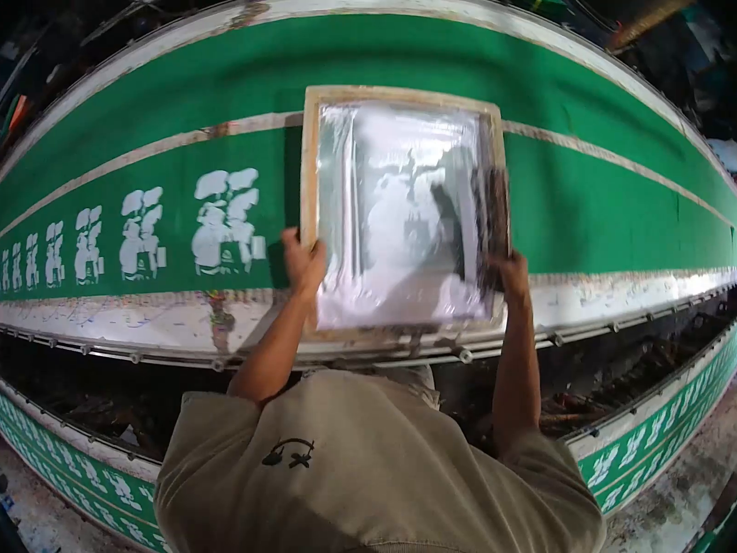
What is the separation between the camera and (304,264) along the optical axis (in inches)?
20.24

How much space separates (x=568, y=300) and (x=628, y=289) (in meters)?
0.350

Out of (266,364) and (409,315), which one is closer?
(266,364)

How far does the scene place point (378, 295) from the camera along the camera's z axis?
0.617 m

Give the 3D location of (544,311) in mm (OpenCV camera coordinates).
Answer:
(490, 93, 674)

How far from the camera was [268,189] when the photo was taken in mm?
614

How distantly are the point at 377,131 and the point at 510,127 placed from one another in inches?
15.29

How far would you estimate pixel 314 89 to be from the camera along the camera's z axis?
1.657 ft

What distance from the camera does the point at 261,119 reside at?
0.606 meters

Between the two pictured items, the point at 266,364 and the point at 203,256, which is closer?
the point at 266,364

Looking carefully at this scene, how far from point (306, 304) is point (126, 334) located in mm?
619

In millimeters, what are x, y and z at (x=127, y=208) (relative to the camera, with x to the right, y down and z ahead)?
(-693, -202, 576)

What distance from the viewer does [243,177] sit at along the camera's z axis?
0.612 meters

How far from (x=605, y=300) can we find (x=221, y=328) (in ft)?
3.716

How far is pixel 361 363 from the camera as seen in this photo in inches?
23.91

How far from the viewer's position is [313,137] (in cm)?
52.5

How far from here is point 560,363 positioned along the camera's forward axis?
1448mm

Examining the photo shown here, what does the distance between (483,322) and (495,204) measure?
27.7 centimetres

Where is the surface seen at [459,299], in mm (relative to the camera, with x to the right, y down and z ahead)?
(213, 53, 639)

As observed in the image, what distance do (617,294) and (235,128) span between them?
1275 millimetres
